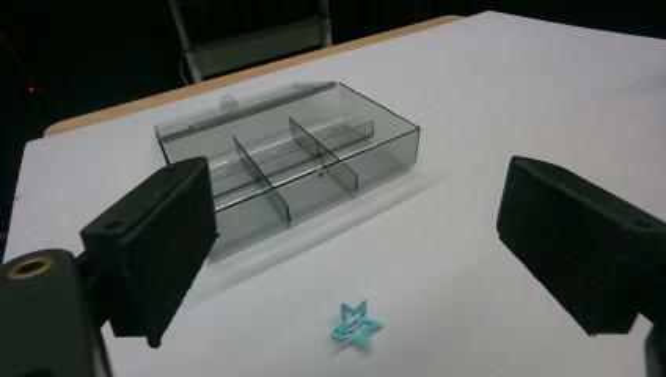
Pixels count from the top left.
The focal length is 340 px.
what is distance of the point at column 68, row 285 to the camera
56 millimeters
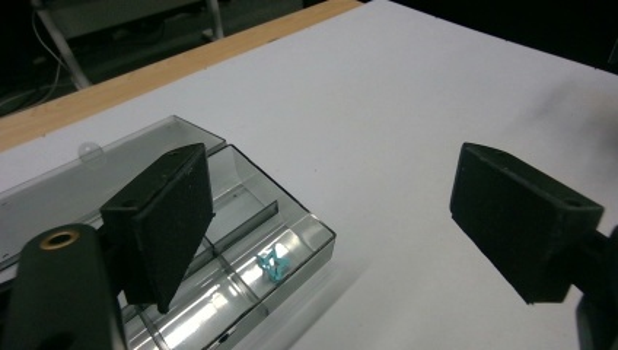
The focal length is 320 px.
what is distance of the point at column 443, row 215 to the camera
280 millimeters
